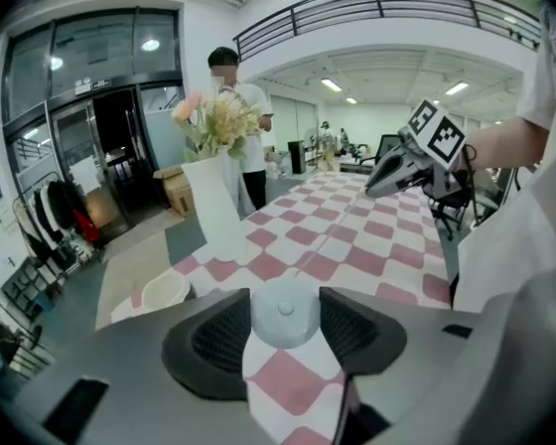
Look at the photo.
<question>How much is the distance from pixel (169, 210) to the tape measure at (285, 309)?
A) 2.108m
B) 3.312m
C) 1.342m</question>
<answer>B</answer>
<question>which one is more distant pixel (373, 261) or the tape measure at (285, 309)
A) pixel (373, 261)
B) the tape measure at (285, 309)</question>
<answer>A</answer>
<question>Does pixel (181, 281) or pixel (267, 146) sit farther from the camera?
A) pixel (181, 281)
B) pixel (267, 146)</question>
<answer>B</answer>
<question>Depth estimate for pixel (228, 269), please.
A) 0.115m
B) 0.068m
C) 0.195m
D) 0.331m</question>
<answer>D</answer>
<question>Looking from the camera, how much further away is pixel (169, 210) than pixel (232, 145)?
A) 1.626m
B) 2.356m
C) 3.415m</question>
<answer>B</answer>
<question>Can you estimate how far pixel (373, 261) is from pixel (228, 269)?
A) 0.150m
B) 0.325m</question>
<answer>B</answer>
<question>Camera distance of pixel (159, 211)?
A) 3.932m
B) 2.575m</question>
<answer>B</answer>
